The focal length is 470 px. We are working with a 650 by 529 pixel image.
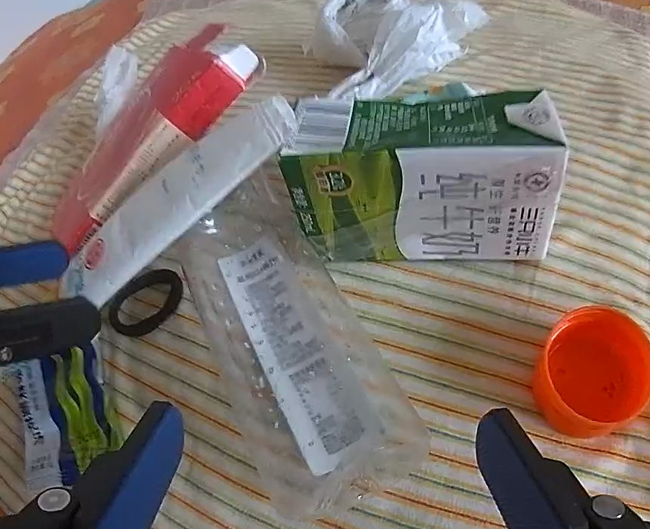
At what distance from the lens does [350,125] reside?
173 millimetres

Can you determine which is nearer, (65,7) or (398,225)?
(398,225)

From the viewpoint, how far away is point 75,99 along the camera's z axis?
389 millimetres

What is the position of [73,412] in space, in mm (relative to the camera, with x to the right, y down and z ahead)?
(-118, 68, 187)

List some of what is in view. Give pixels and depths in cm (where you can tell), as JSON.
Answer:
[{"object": "orange cap", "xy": [596, 369], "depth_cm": 15.7}, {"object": "green milk carton", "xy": [440, 188], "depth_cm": 16.6}, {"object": "black ring", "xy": [145, 312]}, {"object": "white plastic bag", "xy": [396, 29], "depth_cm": 24.5}, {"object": "clear bottle", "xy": [297, 363]}]

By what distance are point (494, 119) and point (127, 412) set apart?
0.654 ft

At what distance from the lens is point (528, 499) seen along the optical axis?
0.079m

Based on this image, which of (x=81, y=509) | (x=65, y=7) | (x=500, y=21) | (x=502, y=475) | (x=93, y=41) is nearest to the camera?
(x=81, y=509)

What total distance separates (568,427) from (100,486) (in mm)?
149

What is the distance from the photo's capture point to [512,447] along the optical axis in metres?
0.091

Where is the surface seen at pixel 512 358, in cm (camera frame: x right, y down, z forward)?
(7.5, 3.7, 17.2)

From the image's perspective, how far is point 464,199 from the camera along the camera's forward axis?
17.0 centimetres

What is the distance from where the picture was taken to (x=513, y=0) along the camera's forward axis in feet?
1.054

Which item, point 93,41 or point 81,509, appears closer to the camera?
point 81,509

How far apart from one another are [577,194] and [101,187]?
240 mm

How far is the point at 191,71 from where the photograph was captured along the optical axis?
0.697ft

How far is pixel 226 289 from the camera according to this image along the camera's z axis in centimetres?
21.9

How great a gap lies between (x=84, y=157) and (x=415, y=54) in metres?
0.249
